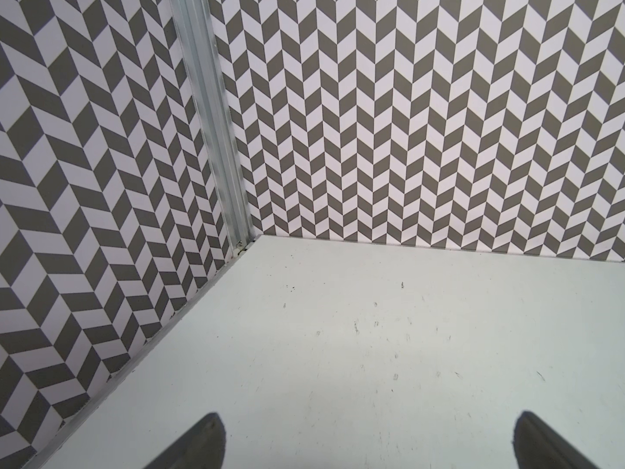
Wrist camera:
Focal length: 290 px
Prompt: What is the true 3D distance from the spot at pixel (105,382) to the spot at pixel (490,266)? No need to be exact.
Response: around 489 mm

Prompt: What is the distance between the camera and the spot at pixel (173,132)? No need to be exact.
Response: around 419 mm

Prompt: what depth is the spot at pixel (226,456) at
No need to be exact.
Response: around 214 mm

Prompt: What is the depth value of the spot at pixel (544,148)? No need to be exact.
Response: around 366 mm

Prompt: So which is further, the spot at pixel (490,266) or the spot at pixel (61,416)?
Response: the spot at pixel (490,266)

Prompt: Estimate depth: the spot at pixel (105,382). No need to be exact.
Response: around 343 mm

